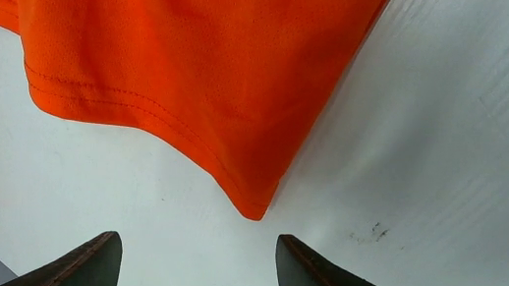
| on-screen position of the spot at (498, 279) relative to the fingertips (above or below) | below |
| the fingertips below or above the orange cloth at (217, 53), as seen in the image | below |
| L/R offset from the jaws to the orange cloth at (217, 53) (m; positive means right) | 0.007 |
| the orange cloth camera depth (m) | 0.148 |
